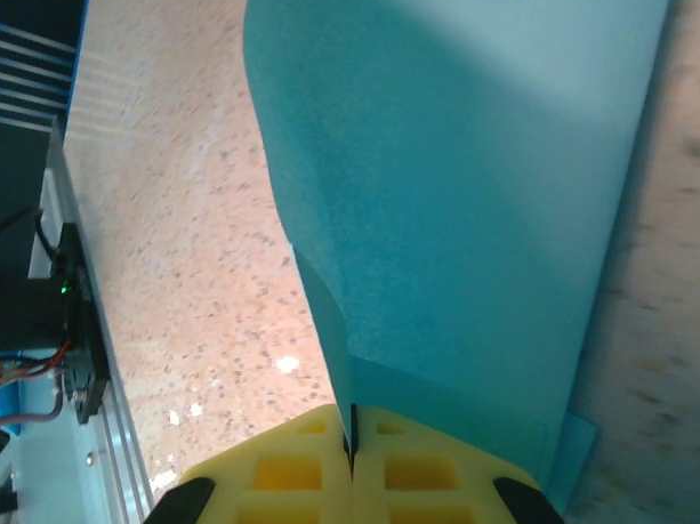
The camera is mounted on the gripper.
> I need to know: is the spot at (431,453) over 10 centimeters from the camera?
no
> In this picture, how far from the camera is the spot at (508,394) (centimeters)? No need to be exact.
10 centimeters
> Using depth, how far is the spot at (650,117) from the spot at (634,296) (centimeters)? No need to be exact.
3 centimeters
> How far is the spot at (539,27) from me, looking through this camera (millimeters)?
95 millimeters
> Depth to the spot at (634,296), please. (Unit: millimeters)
82 millimeters
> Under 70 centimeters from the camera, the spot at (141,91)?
yes
